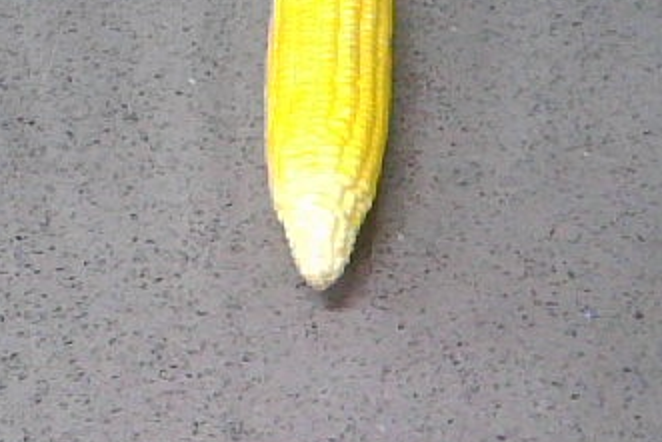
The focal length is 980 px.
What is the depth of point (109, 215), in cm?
37.3
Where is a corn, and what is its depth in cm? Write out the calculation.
Position in the image: (331, 7)
Opposite edges: (267, 99), (389, 99)
Apparent size = 389 − 267 = 122 px
Actual size ≈ 4.5 cm
Distance from the camera = focal length × actual size / apparent size = 980 × 4.5 / 122 = 36.1 cm
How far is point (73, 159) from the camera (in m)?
0.391
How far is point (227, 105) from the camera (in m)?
0.410
